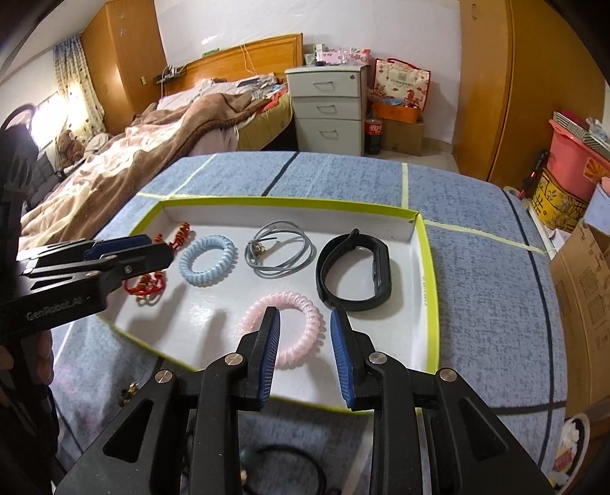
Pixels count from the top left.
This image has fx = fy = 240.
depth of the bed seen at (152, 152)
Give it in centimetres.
66.7
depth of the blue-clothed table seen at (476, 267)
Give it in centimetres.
16.6
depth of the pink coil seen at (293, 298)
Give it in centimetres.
16.3
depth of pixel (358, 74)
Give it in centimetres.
86.7
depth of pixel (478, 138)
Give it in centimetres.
75.2
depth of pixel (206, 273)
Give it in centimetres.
18.6
